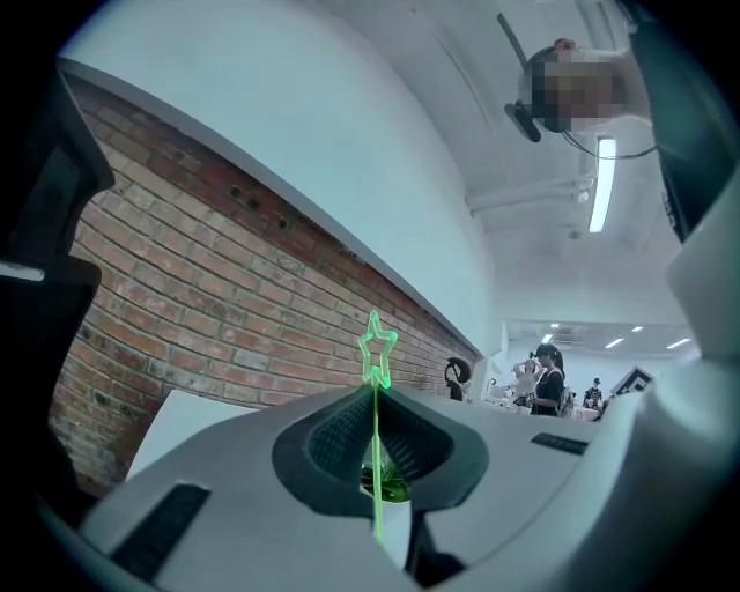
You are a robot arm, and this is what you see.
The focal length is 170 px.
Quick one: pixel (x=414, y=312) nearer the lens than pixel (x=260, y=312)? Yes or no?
no

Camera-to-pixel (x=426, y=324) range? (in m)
1.26 meters

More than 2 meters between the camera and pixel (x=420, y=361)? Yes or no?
no

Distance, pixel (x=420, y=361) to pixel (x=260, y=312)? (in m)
1.09 meters

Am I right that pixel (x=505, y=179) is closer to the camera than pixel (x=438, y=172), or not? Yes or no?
no

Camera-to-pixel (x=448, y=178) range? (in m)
1.33 meters

